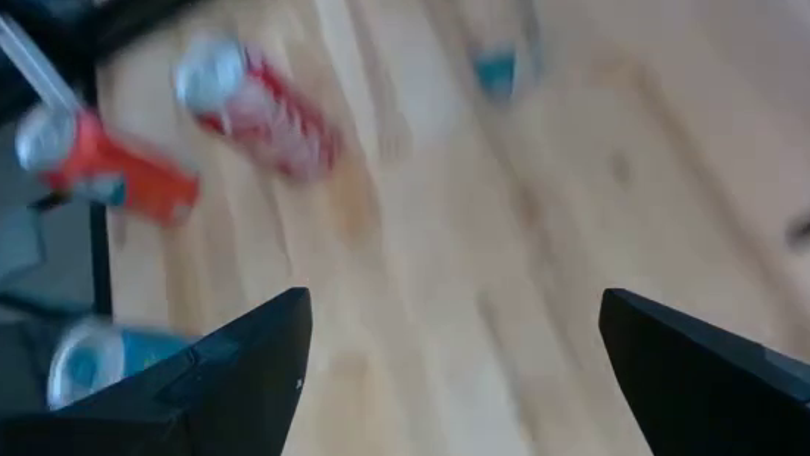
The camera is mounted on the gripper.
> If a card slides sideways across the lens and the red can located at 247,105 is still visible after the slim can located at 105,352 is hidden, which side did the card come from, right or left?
left
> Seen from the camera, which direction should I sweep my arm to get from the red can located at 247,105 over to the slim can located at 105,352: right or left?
left
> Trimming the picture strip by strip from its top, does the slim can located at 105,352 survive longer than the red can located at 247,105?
yes
